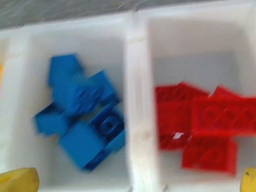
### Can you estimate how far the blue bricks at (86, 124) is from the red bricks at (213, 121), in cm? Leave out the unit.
12.4

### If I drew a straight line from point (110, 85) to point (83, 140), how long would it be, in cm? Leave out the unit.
6.3

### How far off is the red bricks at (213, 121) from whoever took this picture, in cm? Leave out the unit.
19.2

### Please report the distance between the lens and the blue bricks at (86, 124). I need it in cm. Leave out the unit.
23.8

